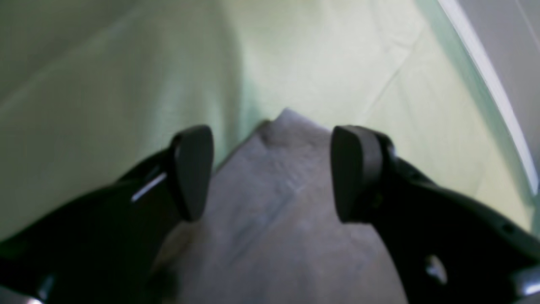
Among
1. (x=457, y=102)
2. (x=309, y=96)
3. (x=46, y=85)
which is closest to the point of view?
(x=46, y=85)

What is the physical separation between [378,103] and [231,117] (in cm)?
20.1

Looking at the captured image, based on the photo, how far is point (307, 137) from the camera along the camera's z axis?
0.248m

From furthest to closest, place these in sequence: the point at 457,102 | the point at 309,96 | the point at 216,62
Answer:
the point at 457,102
the point at 309,96
the point at 216,62

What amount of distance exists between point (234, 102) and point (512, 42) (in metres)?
0.554

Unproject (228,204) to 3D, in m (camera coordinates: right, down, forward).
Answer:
(-0.041, 0.044, 0.203)

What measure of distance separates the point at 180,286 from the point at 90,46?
0.200m

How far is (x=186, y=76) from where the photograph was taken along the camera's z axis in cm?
20.3

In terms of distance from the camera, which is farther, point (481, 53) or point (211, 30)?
point (481, 53)

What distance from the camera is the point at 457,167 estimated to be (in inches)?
14.37

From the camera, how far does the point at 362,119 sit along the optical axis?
28.6 centimetres

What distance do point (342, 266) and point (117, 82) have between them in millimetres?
273

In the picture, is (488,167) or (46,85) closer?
(46,85)

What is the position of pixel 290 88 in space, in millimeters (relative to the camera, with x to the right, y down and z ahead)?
(17, -72, 247)

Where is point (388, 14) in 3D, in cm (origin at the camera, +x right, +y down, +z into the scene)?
(17.1, -20.9, 34.1)

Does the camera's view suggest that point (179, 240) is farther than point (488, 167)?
No

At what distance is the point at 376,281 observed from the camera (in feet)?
0.871

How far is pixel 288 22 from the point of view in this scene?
260 mm

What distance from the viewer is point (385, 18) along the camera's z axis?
1.103ft

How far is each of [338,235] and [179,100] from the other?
0.209m

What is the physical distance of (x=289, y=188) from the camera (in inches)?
9.06

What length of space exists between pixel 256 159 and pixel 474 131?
416 mm

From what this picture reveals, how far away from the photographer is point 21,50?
0.158m
